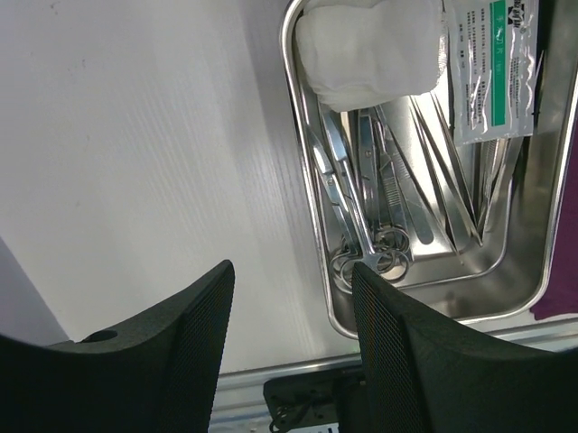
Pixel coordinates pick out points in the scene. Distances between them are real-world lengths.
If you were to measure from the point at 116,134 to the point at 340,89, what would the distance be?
0.154m

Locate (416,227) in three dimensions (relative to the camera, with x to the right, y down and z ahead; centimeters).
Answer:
(9.4, 0.7, 27.2)

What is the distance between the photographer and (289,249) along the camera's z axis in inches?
11.10

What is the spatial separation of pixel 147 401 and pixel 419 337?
5.4 centimetres

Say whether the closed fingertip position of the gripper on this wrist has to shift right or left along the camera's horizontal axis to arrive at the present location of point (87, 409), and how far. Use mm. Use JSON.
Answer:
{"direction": "left", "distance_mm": 29}

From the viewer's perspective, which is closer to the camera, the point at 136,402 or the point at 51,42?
the point at 136,402

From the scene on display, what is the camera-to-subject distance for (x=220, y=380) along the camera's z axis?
1.136 feet

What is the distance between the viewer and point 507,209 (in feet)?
0.873

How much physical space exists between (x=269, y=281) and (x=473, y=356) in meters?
0.254

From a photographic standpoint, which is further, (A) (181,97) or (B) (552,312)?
(B) (552,312)

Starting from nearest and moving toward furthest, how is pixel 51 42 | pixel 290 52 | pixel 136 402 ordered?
pixel 136 402
pixel 290 52
pixel 51 42

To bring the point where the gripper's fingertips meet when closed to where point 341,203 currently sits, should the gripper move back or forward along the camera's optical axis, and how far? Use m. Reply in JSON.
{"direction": "forward", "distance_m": 0.110}

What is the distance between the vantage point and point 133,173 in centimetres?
25.0

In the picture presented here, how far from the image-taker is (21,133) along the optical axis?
9.29 inches

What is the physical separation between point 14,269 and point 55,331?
70 millimetres

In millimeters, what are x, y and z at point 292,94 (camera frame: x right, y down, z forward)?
(-1, -66, 186)

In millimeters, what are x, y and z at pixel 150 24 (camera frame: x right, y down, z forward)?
(-87, -117, 209)

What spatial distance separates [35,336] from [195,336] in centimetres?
32.0

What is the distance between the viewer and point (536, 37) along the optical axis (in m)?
0.200

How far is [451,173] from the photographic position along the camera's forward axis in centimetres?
25.3

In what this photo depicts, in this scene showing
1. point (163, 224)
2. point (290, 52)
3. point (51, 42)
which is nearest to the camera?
point (290, 52)

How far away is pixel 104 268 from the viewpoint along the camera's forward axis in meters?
0.286

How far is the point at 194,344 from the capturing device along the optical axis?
91mm

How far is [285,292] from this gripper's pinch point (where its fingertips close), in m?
0.158

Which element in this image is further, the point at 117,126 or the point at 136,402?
the point at 117,126

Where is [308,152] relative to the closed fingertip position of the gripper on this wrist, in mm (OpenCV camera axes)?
(9, -59, 53)

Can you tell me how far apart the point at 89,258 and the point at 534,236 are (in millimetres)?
337
